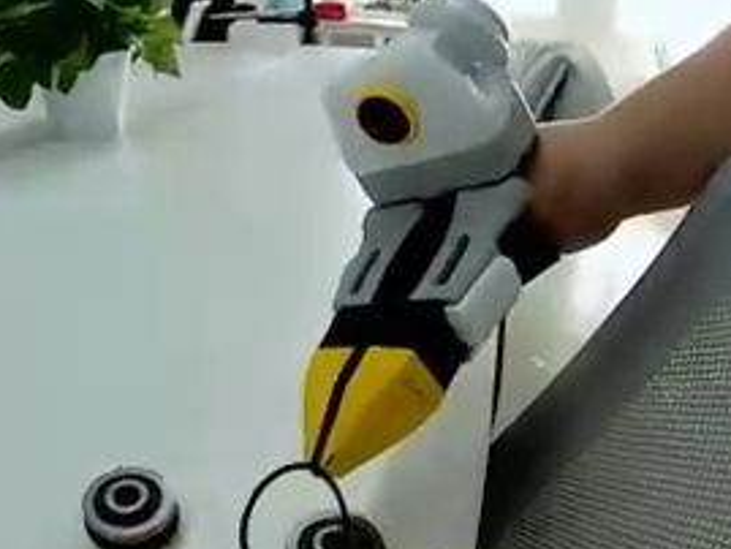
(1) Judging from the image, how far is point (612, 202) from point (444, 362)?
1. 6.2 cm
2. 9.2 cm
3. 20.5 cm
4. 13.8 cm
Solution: 4. 13.8 cm
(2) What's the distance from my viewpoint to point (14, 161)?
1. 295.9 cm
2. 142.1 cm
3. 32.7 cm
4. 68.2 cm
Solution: 4. 68.2 cm
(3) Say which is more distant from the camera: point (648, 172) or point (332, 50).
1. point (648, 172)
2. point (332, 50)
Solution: 2. point (332, 50)
